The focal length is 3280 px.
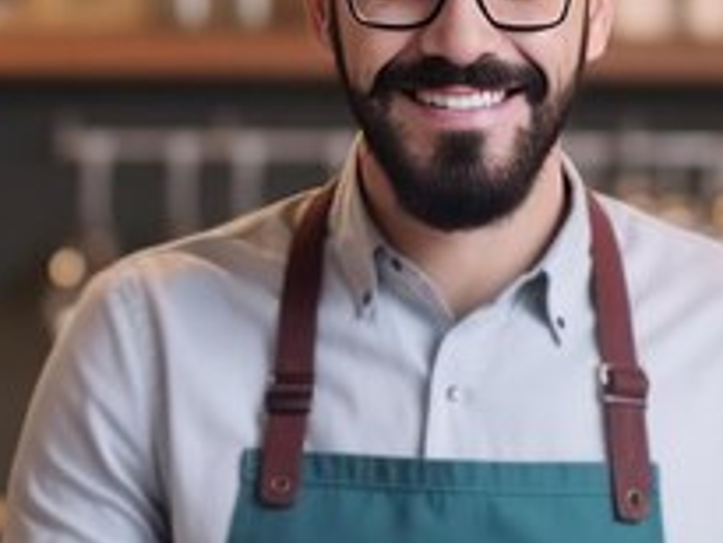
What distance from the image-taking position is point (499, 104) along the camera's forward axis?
2190mm

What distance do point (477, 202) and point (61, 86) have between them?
3136mm

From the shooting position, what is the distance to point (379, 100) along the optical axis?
2.21 m

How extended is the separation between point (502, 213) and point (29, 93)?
315 cm

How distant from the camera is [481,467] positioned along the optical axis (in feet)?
7.59

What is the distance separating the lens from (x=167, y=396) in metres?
2.34

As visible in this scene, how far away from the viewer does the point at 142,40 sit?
16.5 feet

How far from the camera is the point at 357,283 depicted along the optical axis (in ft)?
7.80

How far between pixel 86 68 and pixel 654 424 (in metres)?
2.79

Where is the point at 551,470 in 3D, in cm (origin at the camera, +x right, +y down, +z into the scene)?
(13, 14, 232)

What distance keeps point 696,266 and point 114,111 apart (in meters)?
2.96

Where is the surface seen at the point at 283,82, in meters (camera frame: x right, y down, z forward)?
(-0.12, -0.30, 5.28)

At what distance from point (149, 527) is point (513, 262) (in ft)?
1.06

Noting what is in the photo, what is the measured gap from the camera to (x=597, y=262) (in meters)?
2.38

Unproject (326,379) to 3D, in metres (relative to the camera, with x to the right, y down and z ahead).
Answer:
(-0.03, 0.08, 2.37)

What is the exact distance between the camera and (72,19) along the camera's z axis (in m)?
5.06

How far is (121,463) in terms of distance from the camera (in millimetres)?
2342

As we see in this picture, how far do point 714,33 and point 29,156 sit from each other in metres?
1.12
